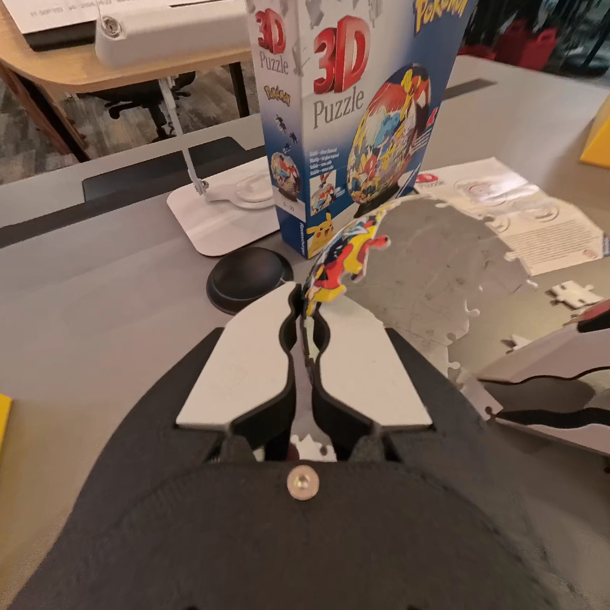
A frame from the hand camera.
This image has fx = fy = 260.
[INFO] estimated 3D distance, the spot at [0, 389] to the spot at [8, 251]: 8 in
[INFO] estimated 3D distance, the spot at [354, 441] to the spot at [404, 364]: 1 in
[INFO] estimated 3D distance, the spot at [545, 412] to the spot at [277, 255]: 10 in
